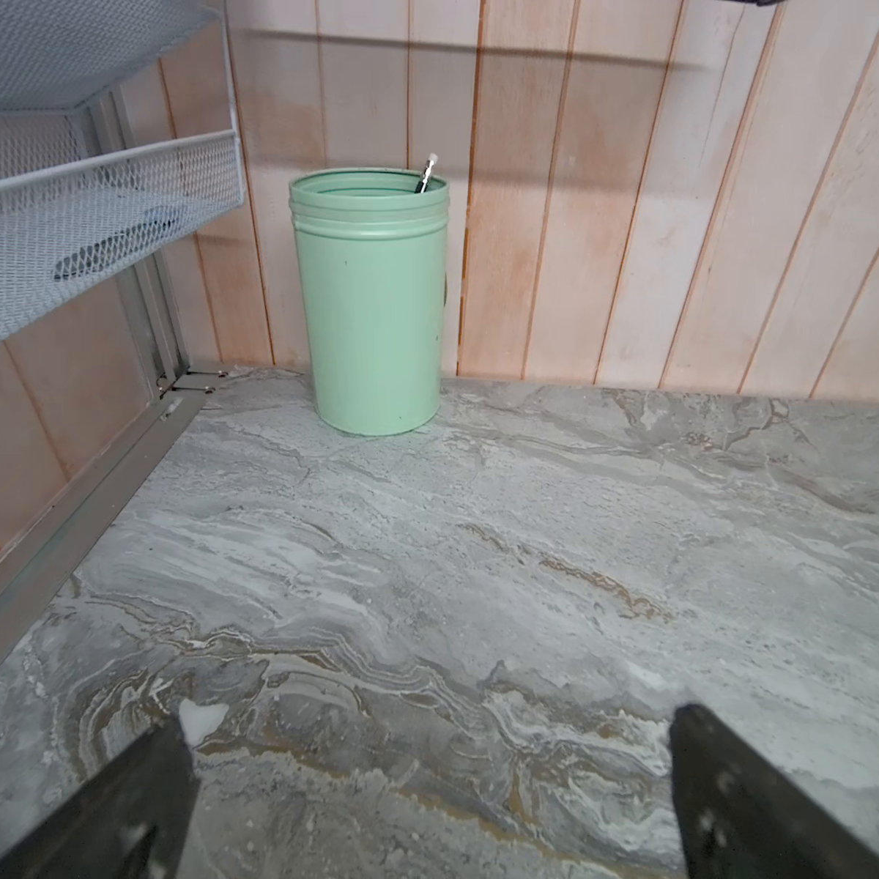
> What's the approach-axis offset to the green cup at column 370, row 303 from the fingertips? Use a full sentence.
The green cup at column 370, row 303 lies ahead of the gripper tips, along the gripper axis, by 27.2 centimeters.
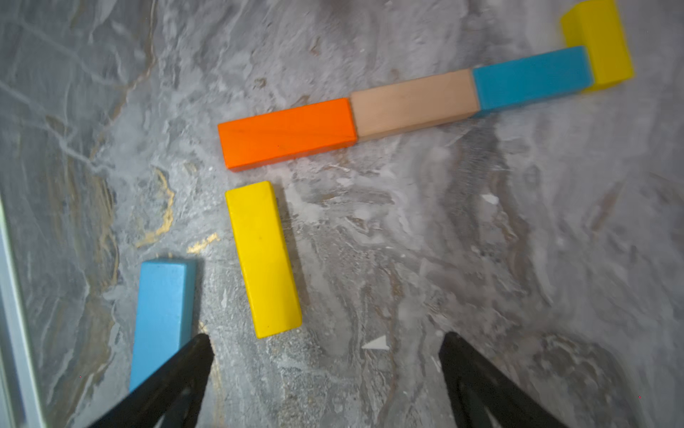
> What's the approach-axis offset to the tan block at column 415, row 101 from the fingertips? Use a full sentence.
The tan block at column 415, row 101 lies ahead of the gripper tips, along the gripper axis, by 11.6 centimeters.
